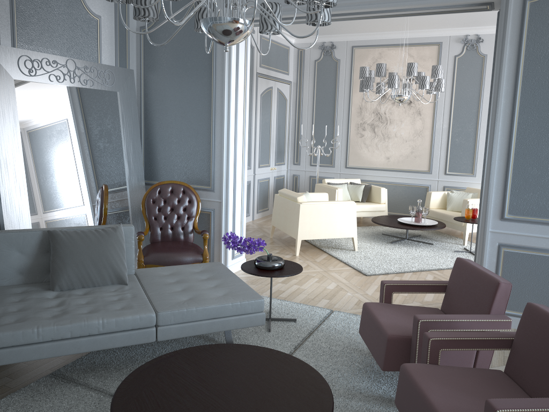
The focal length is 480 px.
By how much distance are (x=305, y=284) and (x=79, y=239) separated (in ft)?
6.50

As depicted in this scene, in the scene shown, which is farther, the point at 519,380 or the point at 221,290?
the point at 221,290

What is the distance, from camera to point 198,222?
429 centimetres

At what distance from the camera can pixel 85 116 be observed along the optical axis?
3.80 m

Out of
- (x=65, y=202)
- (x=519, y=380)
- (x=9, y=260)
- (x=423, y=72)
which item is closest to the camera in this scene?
(x=519, y=380)

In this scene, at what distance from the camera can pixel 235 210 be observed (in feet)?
13.9

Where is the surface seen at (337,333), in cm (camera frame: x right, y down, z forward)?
(40, 87, 305)

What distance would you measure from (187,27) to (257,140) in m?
2.74

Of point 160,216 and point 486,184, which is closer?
point 486,184

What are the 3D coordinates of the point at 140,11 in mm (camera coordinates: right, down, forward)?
(-616, -853, 2179)

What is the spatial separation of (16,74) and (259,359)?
8.35 ft

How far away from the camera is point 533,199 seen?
10.3ft

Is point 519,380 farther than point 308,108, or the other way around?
point 308,108

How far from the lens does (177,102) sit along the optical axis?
13.9 feet

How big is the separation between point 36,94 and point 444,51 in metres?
5.34

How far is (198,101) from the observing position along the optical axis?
13.6ft

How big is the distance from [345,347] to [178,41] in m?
2.91

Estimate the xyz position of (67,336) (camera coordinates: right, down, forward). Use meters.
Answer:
(-0.97, 0.65, 2.22)

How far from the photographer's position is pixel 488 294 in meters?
2.28

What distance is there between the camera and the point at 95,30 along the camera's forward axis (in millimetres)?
3918

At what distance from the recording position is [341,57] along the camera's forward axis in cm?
725

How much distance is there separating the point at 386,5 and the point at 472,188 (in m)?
3.68

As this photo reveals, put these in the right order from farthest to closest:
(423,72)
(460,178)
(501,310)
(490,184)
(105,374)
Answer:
1. (460,178)
2. (423,72)
3. (490,184)
4. (105,374)
5. (501,310)
